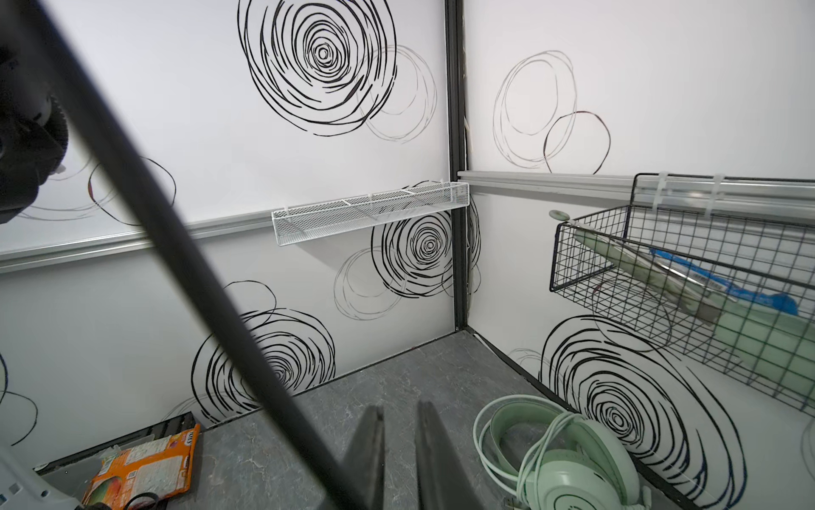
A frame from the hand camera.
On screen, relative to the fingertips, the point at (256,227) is higher.
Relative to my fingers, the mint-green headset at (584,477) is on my right.
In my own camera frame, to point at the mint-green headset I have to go down.
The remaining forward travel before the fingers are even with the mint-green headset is 5.4 inches.
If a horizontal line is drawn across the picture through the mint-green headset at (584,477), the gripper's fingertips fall above it.
